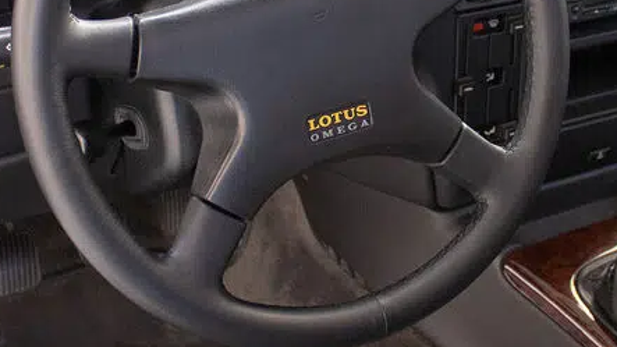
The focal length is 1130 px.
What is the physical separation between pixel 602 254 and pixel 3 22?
904 millimetres

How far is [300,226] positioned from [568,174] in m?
0.55

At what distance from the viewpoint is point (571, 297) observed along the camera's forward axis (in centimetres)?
160

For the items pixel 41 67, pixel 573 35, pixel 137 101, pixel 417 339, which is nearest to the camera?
pixel 41 67

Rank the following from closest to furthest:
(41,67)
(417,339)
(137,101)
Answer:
1. (41,67)
2. (137,101)
3. (417,339)

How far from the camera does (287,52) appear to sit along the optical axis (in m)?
1.08

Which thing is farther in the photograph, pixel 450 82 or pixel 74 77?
pixel 450 82

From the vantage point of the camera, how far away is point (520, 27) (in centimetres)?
152

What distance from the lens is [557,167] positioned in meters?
1.75

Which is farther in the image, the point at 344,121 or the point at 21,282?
the point at 21,282

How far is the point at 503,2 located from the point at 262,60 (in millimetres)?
541

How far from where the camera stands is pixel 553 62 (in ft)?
3.92

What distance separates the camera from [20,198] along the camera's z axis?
155cm

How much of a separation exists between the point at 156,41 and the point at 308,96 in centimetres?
16

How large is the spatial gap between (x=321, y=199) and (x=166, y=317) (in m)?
0.94

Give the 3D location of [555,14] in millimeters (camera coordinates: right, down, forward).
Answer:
(263, -169, 1185)

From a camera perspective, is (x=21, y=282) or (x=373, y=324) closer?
(x=373, y=324)

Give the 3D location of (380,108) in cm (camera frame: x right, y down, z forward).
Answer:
(7, -7, 116)

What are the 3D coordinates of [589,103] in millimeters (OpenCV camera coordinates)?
(432, -106, 1714)

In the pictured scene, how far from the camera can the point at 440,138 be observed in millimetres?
1222

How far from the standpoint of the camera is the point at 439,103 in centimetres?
121

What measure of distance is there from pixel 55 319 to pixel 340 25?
1.11 meters

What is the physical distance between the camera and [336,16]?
109 cm
